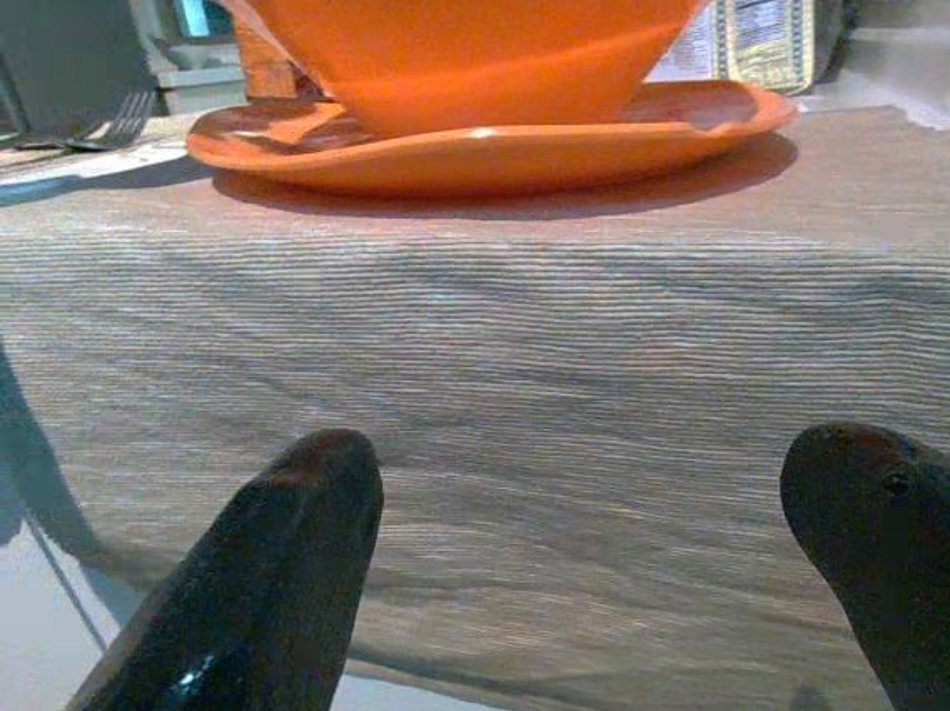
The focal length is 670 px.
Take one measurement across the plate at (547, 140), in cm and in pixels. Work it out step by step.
Actual size ≈ 17.5 cm
Edges: (193, 156), (773, 130)
Size in pixels = √((773 − 193)² + (156 − 130)²) = 581 px
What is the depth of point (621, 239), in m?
0.15
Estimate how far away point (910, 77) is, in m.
0.36
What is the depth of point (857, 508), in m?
0.08
